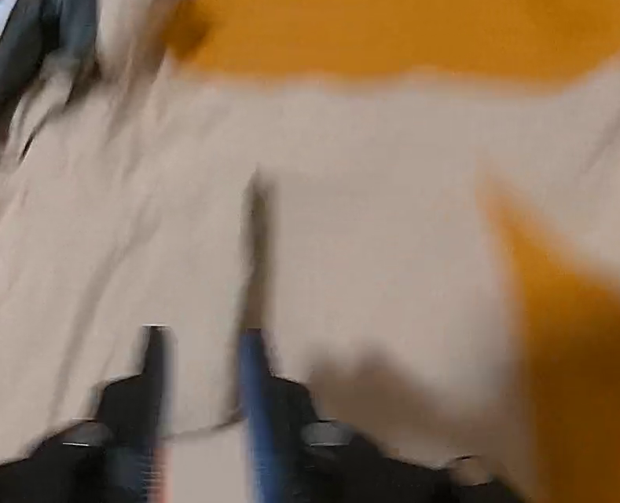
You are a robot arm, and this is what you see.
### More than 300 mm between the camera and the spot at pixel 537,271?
nope

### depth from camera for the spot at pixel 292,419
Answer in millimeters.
Close to 94 mm.

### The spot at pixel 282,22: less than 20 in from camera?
yep

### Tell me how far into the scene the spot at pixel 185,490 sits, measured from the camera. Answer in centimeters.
Maybe 19.0 cm.

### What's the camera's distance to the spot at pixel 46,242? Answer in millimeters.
Maybe 264 mm.

